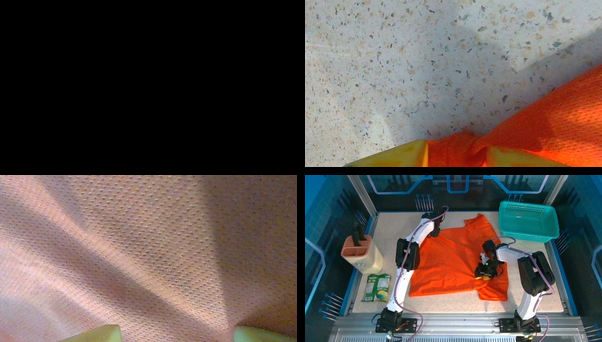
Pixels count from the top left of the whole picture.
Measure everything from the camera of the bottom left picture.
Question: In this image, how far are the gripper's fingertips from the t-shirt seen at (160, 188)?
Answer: 2.0 inches

